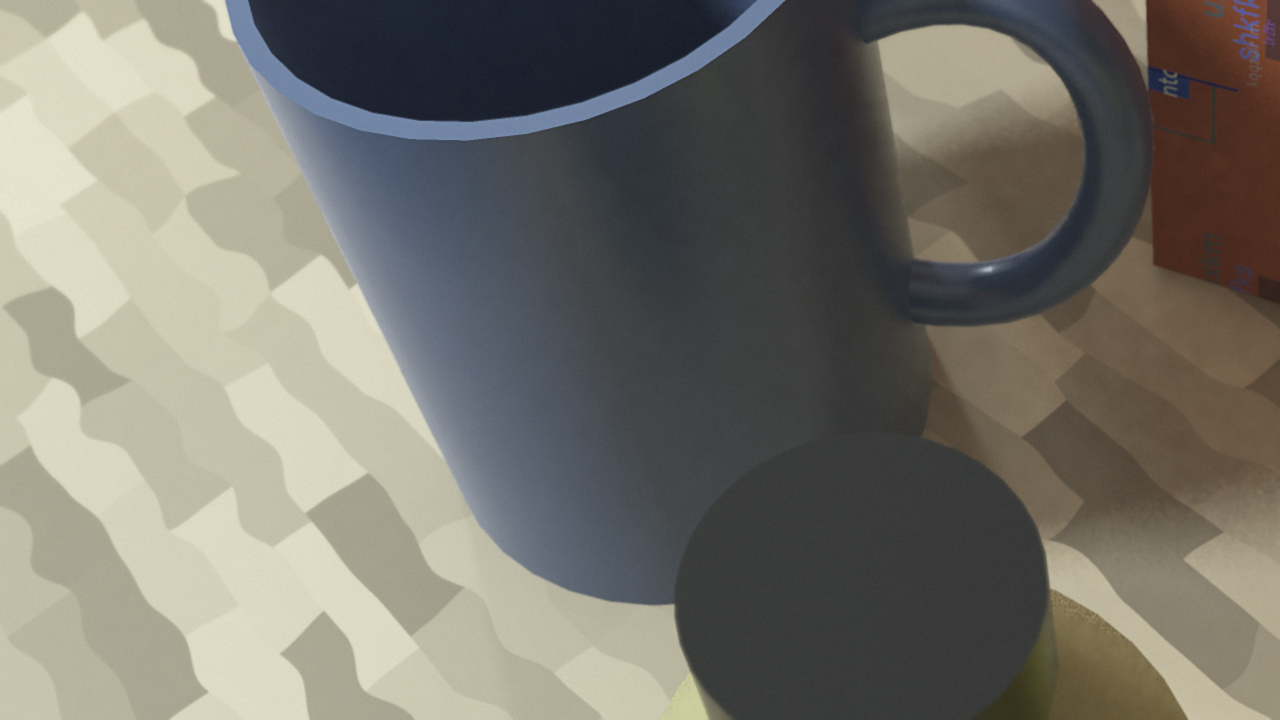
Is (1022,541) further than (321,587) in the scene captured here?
No

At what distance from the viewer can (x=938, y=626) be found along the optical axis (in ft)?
0.53

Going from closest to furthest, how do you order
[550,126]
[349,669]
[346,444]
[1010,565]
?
[1010,565]
[550,126]
[349,669]
[346,444]

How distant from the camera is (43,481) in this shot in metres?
0.37

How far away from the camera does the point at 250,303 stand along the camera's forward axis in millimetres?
385

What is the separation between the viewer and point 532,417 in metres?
0.29

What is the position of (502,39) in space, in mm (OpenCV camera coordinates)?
(-22, -52, 331)

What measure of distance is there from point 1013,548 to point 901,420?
15.9 centimetres

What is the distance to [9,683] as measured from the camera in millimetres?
343

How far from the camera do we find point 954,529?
165 mm

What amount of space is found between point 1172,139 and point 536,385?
11.0 cm

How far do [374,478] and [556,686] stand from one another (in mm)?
55

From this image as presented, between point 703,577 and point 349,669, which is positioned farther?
point 349,669

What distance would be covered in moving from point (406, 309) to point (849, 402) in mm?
68

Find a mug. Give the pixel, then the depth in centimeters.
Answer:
(659, 237), 25.9 centimeters

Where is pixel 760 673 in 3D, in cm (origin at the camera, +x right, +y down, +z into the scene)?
(0.9, 2.5, 16.1)

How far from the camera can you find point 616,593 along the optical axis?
32.5 cm

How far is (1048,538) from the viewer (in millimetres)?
318
